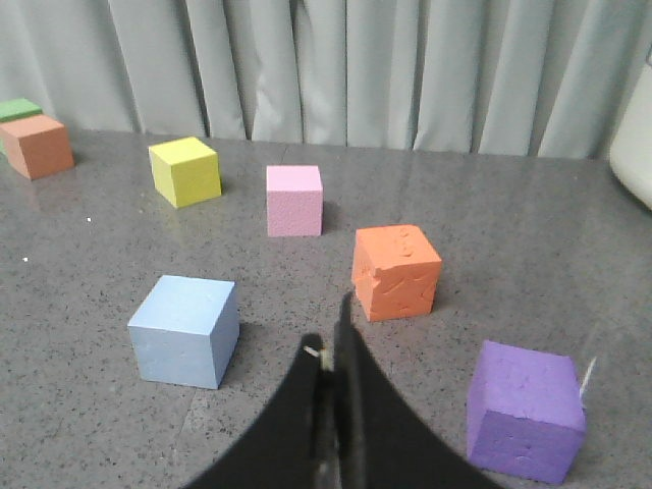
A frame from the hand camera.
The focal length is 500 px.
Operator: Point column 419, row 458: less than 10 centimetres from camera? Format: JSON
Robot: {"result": true}
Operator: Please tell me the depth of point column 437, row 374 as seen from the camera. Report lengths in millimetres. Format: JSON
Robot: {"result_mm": 401}
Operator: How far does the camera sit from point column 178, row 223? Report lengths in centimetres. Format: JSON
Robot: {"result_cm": 57.6}
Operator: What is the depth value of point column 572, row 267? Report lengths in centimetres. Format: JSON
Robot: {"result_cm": 52.9}
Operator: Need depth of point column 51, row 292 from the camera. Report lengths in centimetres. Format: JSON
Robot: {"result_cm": 46.9}
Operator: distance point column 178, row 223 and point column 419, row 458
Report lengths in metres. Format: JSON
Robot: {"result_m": 0.541}
